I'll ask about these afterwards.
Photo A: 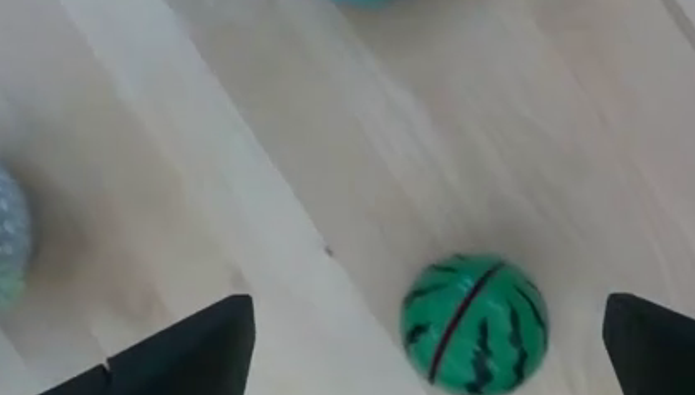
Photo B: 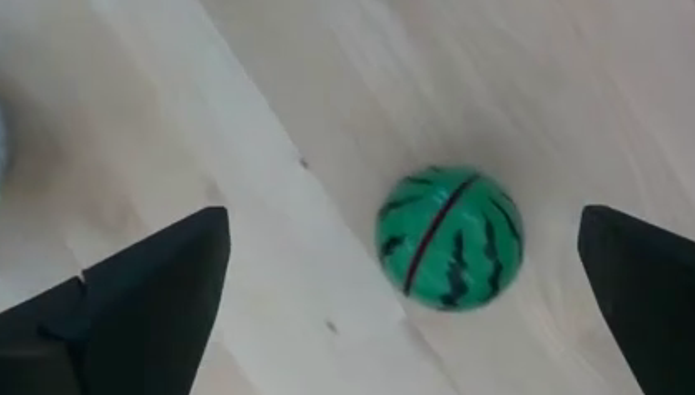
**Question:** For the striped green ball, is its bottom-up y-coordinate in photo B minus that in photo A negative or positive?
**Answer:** positive

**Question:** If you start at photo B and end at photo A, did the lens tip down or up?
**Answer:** up

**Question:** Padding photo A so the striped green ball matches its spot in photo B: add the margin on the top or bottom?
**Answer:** bottom

